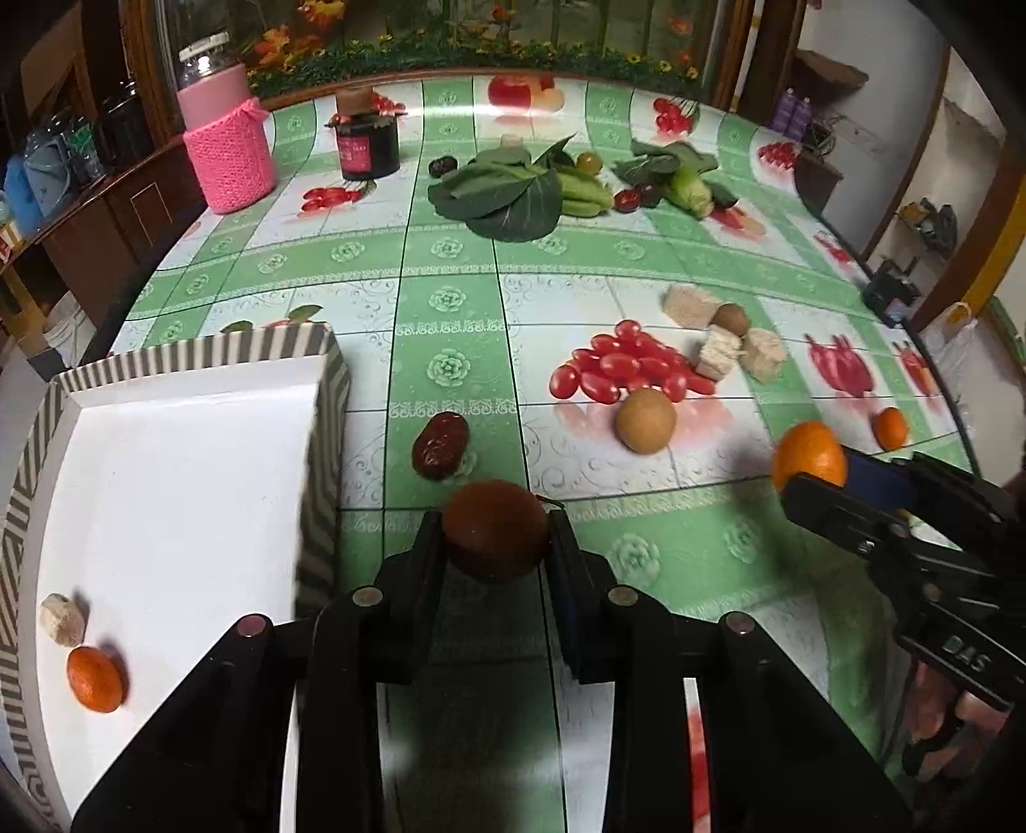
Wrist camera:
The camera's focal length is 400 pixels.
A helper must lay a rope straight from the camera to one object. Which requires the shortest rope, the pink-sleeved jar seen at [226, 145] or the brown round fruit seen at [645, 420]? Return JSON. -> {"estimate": "the brown round fruit"}
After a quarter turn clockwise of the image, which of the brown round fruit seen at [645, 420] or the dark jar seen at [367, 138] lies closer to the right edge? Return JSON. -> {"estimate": "the dark jar"}
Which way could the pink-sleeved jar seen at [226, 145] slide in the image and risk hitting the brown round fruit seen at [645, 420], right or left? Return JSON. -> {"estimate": "right"}
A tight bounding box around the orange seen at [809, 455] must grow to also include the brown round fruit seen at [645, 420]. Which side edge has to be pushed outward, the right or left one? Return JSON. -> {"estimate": "left"}
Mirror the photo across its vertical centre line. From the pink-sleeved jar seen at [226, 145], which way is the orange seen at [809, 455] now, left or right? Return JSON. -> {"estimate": "left"}
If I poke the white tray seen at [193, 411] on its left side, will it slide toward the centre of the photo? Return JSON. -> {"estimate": "yes"}
